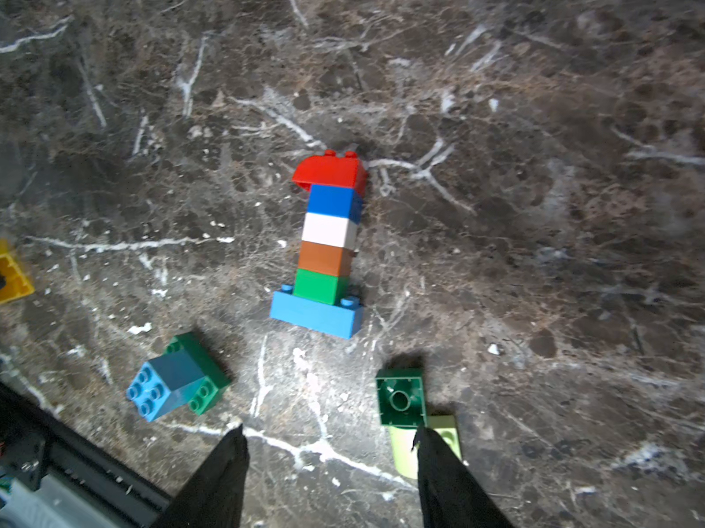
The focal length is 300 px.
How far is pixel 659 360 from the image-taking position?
0.19 m

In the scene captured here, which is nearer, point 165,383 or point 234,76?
point 165,383

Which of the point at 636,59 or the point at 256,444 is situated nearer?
the point at 636,59

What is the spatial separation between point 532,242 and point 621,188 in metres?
0.06

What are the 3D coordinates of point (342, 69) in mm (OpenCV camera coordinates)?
(-9, -146, 242)

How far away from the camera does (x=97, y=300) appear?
30.3cm

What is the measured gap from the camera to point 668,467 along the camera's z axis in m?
0.19

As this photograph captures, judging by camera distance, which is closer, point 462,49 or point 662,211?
point 662,211

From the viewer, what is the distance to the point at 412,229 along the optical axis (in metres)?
0.23

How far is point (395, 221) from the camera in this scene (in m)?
0.23

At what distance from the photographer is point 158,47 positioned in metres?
0.29

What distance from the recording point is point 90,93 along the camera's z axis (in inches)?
12.15

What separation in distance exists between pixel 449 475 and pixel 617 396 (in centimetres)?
19.0

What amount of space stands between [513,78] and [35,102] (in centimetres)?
51.2

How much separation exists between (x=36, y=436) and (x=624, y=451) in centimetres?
55.6

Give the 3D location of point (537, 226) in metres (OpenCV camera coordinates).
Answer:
(0.122, -0.023, 0.209)

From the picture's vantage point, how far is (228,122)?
0.27 m
